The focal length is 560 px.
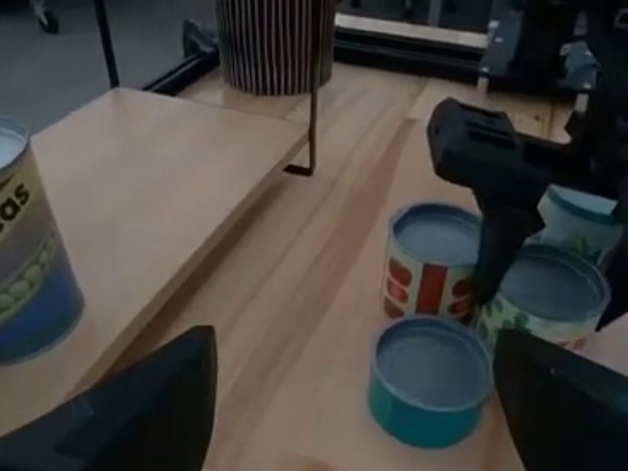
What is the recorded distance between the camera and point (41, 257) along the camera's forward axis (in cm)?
26.4

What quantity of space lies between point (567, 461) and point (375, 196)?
0.403m

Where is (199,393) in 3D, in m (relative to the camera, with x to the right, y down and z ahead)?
(-0.019, 0.026, 0.090)

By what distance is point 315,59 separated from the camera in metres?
0.609

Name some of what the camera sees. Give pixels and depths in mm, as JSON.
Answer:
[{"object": "red-and-white can", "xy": [430, 266], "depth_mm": 322}]

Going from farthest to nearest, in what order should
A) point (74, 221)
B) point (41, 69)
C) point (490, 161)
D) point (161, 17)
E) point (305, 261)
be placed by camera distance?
point (161, 17)
point (41, 69)
point (305, 261)
point (74, 221)
point (490, 161)

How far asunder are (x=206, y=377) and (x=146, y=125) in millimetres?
417

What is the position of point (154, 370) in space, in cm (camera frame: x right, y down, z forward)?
(-2.4, 2.0, 8.2)

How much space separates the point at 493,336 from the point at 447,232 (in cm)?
7.2

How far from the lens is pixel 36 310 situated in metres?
0.266

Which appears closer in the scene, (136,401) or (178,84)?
(136,401)

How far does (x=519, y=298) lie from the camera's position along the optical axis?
306 millimetres

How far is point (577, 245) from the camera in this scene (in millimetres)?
340

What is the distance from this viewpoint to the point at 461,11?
348.3 centimetres

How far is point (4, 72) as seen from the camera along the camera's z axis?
2.821 metres

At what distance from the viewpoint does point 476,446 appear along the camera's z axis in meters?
0.290

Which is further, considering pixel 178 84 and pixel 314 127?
pixel 178 84

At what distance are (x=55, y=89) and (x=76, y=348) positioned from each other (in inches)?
107.44
